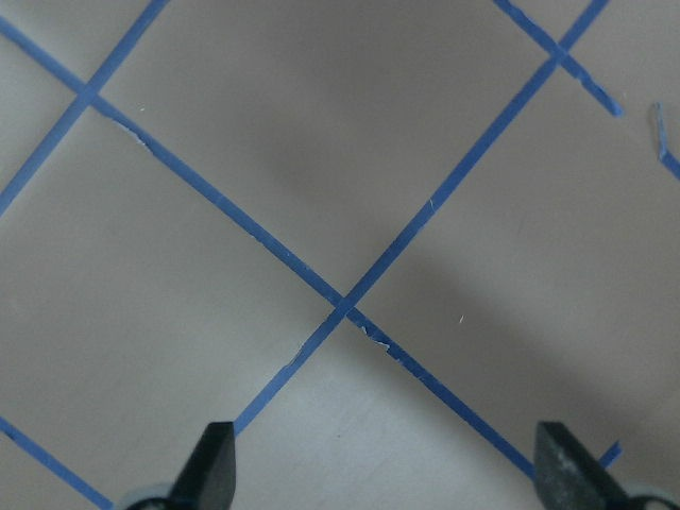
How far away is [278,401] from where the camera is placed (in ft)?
1.315

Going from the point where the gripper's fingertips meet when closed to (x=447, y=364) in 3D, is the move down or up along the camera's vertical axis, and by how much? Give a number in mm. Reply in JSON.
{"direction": "down", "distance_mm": 31}

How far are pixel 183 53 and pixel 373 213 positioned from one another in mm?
190

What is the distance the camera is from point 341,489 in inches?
16.08

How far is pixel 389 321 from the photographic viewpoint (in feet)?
1.302

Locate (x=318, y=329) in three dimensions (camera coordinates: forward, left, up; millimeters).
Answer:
(396, 20, -59)

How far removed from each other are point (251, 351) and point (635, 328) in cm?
31.4

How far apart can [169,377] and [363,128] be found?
0.828ft

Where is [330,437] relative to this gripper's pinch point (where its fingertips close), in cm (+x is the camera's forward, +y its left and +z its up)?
(24.4, 2.2, -9.1)

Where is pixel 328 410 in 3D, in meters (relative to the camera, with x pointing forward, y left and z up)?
(0.402, 0.011, -0.126)

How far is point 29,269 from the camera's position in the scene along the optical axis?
0.388 metres

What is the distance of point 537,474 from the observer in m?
0.145

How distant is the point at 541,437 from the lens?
0.140 m

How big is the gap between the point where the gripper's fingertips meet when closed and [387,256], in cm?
24.0

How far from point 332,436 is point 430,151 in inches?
9.58

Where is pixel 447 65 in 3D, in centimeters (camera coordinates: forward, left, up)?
(38.0, -8.1, 14.8)

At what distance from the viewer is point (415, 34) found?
0.378 meters

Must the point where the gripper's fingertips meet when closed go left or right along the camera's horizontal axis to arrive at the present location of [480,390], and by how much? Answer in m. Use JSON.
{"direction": "right", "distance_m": 0.100}

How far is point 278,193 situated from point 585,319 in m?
0.267

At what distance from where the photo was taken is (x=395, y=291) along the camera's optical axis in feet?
1.296

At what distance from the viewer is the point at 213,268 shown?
39.1cm

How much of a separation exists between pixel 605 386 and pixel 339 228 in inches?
10.01
